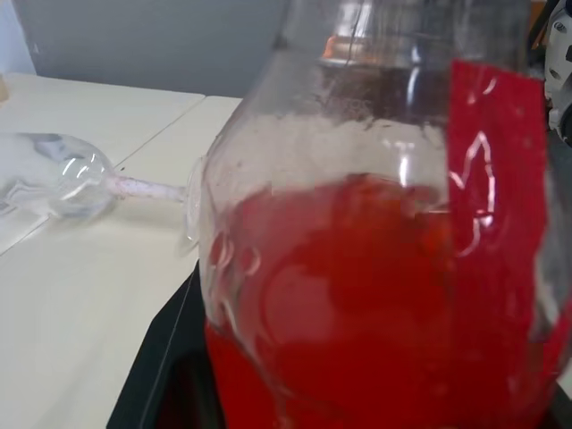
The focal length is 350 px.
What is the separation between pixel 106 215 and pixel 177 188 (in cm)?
11.2

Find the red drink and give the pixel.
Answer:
(375, 304)

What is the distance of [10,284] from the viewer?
0.24 m

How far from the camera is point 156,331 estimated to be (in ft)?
0.21

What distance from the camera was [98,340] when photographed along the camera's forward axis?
0.21 meters

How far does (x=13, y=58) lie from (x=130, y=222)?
629 mm

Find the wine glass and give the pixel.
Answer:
(67,178)

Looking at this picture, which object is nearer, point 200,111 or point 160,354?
point 160,354

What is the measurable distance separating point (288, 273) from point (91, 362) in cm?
17.2

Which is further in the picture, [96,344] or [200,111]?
[200,111]

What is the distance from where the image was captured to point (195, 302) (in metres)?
0.07

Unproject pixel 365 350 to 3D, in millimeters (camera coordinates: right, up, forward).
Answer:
(17, -28, 72)

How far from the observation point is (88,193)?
9.96 inches

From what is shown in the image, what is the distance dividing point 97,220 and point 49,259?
50 mm

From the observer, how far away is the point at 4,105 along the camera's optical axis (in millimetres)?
539

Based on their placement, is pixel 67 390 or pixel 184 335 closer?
pixel 184 335

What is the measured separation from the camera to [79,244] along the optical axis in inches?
11.00

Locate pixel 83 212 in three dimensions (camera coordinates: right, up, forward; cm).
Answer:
(-15.7, 0.3, 27.1)

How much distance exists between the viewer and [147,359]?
0.06 metres
